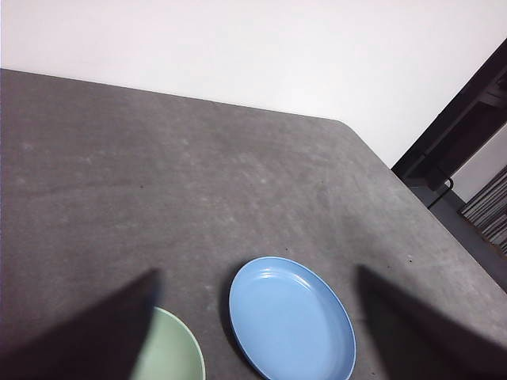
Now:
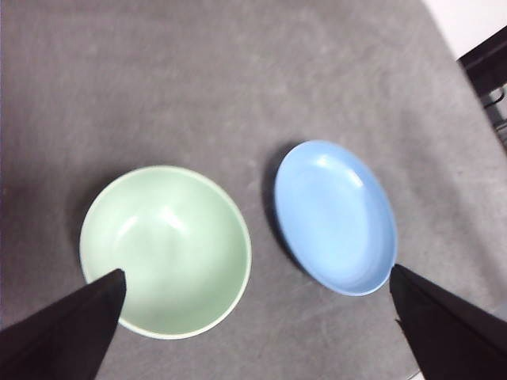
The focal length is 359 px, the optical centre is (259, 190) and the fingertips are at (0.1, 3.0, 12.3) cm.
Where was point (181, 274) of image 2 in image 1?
out of view
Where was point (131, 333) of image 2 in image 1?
out of view
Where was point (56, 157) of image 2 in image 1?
[33, 313]
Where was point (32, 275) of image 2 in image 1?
out of view
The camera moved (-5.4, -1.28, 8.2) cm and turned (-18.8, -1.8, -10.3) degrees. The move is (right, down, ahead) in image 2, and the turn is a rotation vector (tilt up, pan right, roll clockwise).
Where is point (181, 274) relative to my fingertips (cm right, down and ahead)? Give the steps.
In image 1: out of view, so can't triangulate
Estimated depth ~ 32.8 cm
Right of the camera = (x - centre x) * depth / focal length = (181 - 259) * 32.8 / 359 = -7.1 cm
Down from the camera = (y - centre y) * depth / focal length = (274 - 190) * 32.8 / 359 = 7.7 cm
Offset = (right, down, depth) - fingertips = (-7.1, 7.7, 32.8) - (0.1, 3.0, 12.3) = (-7.2, 4.7, 20.5) cm
Between the fingers? no
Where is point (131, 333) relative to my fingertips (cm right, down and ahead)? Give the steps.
In image 1: out of view, so can't triangulate
Estimated depth ~ 29.8 cm
Right of the camera = (x - centre x) * depth / focal length = (131 - 259) * 29.8 / 359 = -10.6 cm
Down from the camera = (y - centre y) * depth / focal length = (333 - 190) * 29.8 / 359 = 11.9 cm
Offset = (right, down, depth) - fingertips = (-10.6, 11.9, 29.8) - (0.1, 3.0, 12.3) = (-10.7, 8.9, 17.5) cm
Between the fingers? no
